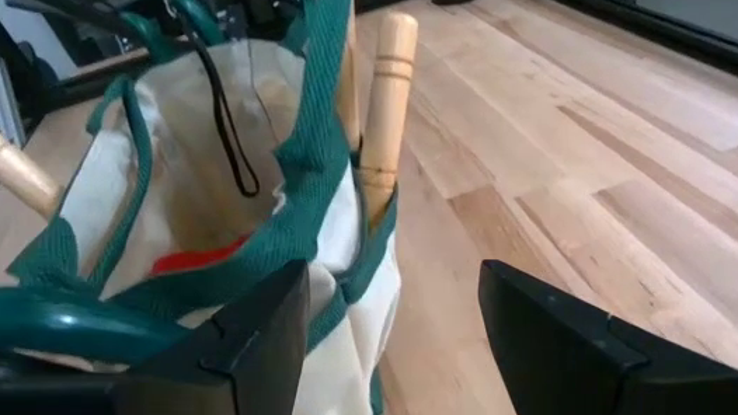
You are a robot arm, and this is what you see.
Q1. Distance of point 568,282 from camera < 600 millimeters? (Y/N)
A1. Y

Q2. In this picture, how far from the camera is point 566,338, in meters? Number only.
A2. 0.071

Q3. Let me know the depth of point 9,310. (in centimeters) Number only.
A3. 10.4

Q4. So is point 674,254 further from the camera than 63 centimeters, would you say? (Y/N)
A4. N

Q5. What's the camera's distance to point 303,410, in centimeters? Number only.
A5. 15.2

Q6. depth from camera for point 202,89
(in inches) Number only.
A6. 10.1

